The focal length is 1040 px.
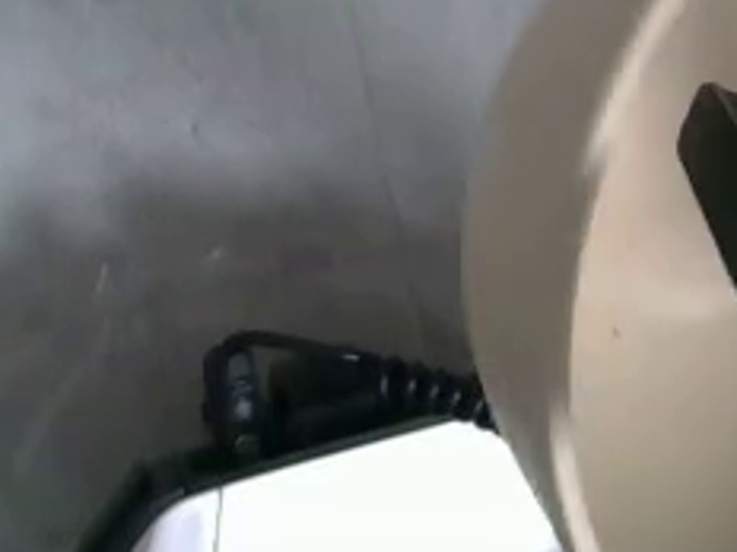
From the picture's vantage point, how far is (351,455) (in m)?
0.453

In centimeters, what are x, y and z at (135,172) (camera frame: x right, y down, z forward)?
(-15.2, -6.7, 65.2)

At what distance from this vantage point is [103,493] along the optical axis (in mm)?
667

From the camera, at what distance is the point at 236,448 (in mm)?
464

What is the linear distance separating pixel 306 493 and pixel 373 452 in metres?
0.033

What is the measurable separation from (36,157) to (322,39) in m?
0.204

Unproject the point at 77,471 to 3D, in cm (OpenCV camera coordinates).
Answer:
(-18.8, 12.5, 66.0)

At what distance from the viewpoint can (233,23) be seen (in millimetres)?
663

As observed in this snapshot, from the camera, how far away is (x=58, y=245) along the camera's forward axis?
0.641 m

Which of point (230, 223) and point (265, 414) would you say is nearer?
point (265, 414)

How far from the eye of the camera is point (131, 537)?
17.32 inches

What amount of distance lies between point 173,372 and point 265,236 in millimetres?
108

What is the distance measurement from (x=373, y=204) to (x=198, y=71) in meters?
0.147

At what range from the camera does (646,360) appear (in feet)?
0.689

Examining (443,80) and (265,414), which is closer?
(265,414)

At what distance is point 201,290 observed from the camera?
0.671 metres

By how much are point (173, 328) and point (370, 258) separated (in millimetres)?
140

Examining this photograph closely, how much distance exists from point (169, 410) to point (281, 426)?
0.220 m

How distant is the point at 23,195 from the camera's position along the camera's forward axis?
2.074 ft

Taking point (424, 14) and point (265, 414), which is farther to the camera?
point (424, 14)

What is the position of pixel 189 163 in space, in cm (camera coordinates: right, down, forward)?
(-11.8, -7.4, 66.2)
